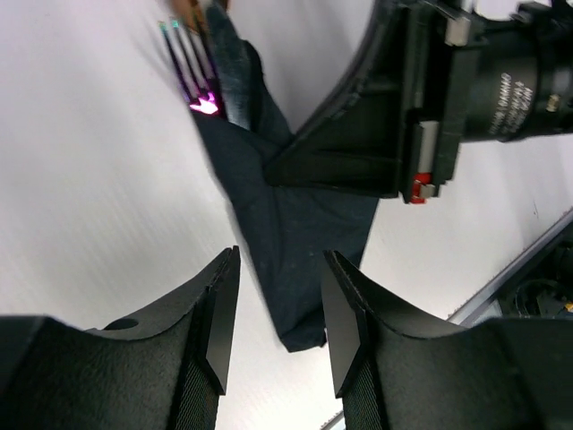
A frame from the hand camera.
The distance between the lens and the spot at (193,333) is 83 millimetres.
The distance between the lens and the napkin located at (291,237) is 242 millimetres.
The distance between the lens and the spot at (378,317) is 80 millimetres.
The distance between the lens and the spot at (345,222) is 255 millimetres.
